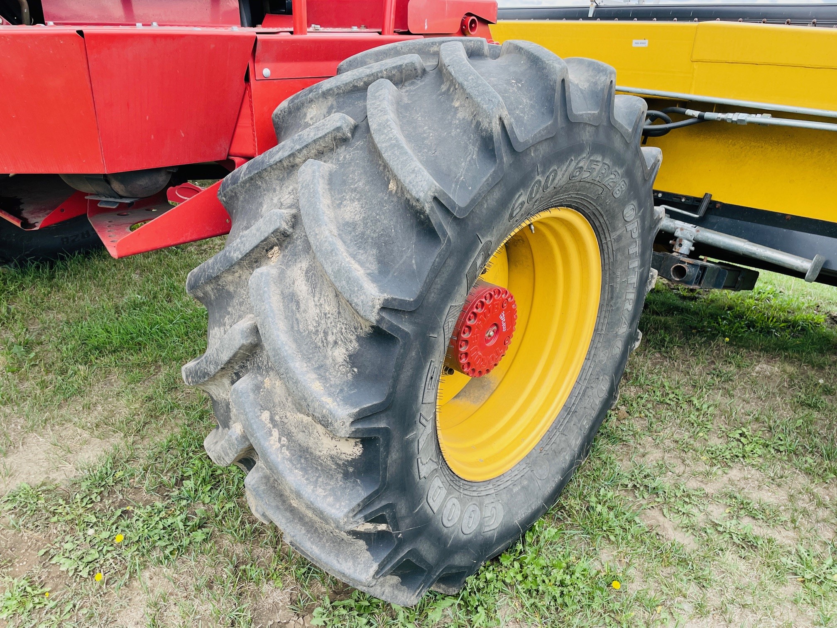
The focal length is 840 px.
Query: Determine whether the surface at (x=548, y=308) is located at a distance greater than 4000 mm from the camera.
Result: no
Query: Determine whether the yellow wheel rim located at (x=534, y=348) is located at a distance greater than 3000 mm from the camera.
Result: no
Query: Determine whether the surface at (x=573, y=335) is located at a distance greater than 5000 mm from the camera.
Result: no
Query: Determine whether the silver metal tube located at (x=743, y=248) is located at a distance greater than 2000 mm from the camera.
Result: yes
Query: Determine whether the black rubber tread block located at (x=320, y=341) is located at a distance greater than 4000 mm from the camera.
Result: no
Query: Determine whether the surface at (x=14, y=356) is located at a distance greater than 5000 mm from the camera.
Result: no
